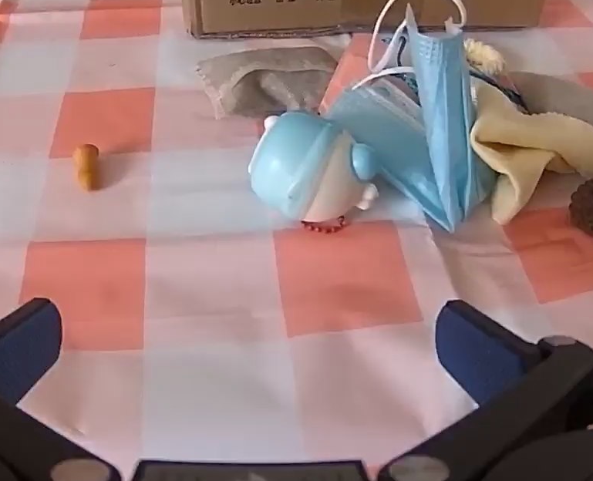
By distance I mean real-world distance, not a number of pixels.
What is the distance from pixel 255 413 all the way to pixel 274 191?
91mm

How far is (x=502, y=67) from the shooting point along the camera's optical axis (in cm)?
34.0

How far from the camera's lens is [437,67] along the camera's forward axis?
21.1cm

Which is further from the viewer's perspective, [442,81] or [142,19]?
[142,19]

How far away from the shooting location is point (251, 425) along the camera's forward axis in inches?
7.81

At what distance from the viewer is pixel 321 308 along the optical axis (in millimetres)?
233

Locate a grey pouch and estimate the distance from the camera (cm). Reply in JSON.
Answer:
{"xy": [264, 75], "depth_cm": 29.5}

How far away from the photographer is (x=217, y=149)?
0.949 ft

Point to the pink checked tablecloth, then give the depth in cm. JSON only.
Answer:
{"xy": [133, 284], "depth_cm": 23.6}

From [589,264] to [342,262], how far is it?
0.12 metres

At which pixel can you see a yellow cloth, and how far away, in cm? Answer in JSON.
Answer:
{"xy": [527, 145], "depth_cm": 23.9}

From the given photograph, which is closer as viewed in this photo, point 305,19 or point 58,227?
point 58,227

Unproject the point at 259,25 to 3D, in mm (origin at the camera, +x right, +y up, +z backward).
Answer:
(-23, 136, -346)

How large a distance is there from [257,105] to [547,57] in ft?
0.71

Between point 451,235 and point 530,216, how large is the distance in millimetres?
47

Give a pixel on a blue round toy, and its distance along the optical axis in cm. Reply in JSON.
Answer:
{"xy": [307, 172], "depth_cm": 22.8}

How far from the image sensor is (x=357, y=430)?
0.20m

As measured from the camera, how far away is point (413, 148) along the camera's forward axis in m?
0.27

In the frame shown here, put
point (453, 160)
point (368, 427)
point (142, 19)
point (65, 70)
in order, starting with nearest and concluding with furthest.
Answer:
point (368, 427)
point (453, 160)
point (65, 70)
point (142, 19)

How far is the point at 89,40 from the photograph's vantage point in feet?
1.13

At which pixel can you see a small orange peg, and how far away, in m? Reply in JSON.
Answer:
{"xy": [87, 166], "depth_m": 0.264}

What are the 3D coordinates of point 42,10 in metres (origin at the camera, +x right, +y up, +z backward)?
(-0.183, 0.163, -0.362)

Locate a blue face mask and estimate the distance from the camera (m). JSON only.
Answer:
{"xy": [442, 129], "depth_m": 0.225}
